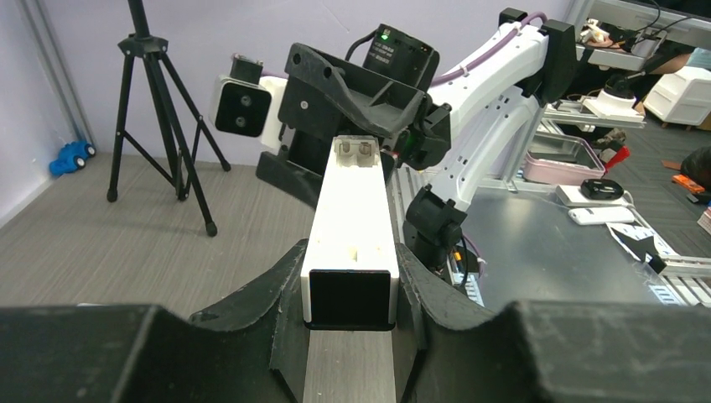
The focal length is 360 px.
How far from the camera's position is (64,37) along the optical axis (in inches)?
28.11

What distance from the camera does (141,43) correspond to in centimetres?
53.1

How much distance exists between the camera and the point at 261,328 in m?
0.066

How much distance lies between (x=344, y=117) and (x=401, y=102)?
4.1 centimetres

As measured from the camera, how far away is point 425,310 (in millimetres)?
77

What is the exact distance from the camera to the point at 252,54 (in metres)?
0.726

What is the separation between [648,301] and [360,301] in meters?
0.763

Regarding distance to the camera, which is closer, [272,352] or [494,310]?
[272,352]

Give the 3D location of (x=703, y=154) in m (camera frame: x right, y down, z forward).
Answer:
(2.429, -0.335, 2.503)

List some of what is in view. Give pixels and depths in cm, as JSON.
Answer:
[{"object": "remote", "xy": [352, 227], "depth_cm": 13.2}]

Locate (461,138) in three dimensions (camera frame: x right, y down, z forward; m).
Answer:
(0.169, -0.102, 0.576)

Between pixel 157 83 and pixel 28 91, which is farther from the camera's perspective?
pixel 28 91

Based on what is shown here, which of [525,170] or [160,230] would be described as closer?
[160,230]

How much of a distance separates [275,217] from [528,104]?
48.9 cm

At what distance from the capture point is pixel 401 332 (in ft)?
0.322

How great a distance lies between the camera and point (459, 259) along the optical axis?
0.676 meters

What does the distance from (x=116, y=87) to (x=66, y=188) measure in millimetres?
233

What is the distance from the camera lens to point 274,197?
2.531ft
